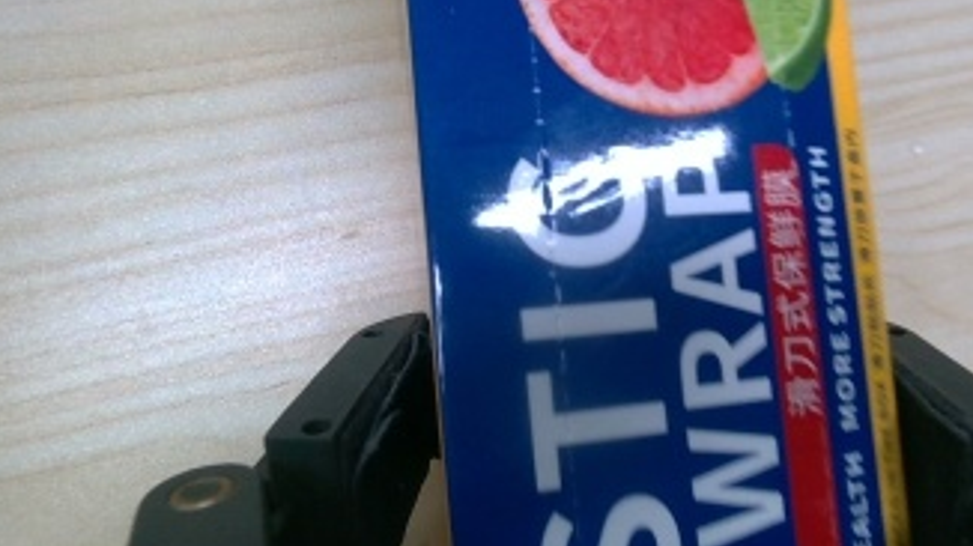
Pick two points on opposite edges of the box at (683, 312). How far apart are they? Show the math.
Real size ≈ 5.4 cm
Edge pixels: (438, 333), (878, 297)
Size in pixels = √((878 - 438)² + (333 - 297)²) = 441 px
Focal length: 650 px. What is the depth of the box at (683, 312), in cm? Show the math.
Depth = focal length · real size / size in pixels = 650 · 5.4 / 441 = 8.0 cm
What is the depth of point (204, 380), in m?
0.105
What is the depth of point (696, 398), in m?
0.076
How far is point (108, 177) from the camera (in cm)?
10.3
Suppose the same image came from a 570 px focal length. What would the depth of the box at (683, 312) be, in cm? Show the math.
Depth = focal length · real size / size in pixels = 570 · 5.4 / 441 = 7.0 cm
